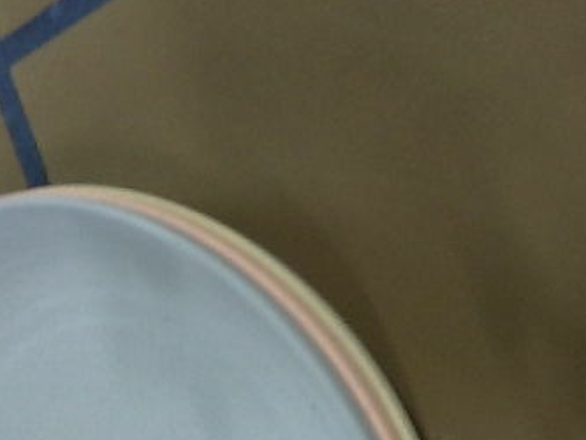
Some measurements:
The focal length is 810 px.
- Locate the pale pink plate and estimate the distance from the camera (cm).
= <379, 421>, 20.0 centimeters
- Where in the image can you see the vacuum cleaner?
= not in the image
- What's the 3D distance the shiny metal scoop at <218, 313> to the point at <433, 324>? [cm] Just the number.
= not found
